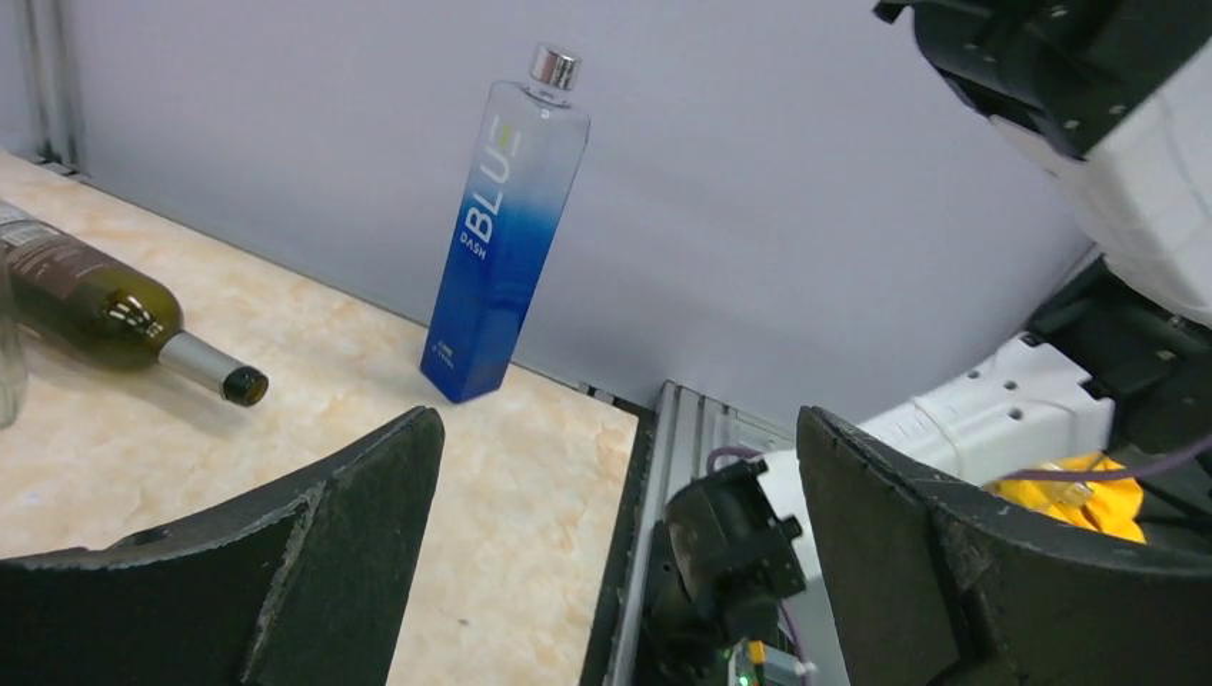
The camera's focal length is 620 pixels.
I'm about to grab the bottle at pixel (532, 139). How wide is it?
7.7 centimetres
What distance separates the bottle at pixel (532, 139) from the camera?
43.9 centimetres
